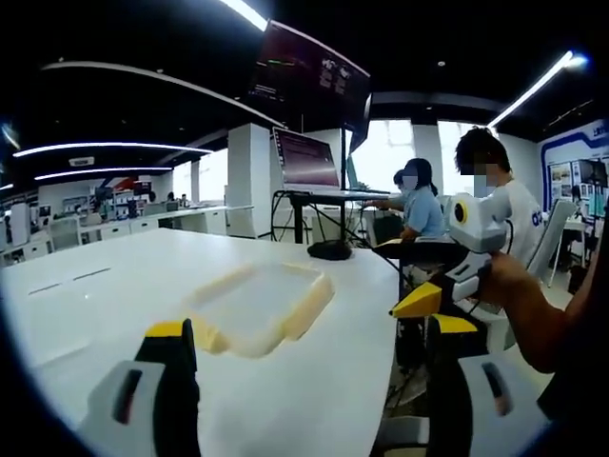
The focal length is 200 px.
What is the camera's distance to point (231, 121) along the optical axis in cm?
376.9

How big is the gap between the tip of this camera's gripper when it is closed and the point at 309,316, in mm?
97

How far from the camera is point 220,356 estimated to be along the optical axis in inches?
5.58

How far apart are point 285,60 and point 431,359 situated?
32.65 inches

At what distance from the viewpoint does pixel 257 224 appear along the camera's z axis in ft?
13.596

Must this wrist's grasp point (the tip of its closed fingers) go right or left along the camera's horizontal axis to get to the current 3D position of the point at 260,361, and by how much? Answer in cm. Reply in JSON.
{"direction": "left", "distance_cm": 4.0}

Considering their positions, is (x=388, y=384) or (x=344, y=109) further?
(x=344, y=109)

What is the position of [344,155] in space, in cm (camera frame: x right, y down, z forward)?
(26.6, -53.4, 141.8)

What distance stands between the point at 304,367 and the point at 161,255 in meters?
0.507

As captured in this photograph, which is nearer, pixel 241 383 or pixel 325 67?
pixel 241 383

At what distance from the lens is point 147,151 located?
12.864ft

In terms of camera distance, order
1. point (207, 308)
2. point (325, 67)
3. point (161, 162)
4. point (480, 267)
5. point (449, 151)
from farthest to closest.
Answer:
point (161, 162)
point (449, 151)
point (325, 67)
point (207, 308)
point (480, 267)

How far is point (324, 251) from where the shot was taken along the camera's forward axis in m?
0.434

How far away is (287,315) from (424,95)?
13.645 ft

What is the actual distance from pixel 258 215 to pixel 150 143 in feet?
11.452

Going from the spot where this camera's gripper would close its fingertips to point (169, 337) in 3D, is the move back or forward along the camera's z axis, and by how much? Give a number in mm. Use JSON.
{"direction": "back", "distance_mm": 59}

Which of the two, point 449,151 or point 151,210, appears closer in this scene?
point 151,210

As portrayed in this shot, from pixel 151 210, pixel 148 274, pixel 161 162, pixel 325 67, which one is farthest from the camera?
pixel 161 162

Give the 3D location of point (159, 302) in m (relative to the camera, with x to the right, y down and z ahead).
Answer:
(-0.218, 0.109, 0.216)

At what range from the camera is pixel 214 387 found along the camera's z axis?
0.104m

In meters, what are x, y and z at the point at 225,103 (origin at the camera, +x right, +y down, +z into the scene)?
(-1.564, -2.298, 2.970)

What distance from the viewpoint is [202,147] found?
4.637 m

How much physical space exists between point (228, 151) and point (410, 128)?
4.241 meters

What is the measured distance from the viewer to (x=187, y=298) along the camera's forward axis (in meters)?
0.233

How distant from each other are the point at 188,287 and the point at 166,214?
10.402ft

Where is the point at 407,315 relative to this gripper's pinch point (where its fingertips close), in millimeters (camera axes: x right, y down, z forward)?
(91, 29, 28)

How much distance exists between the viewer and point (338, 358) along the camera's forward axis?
147mm
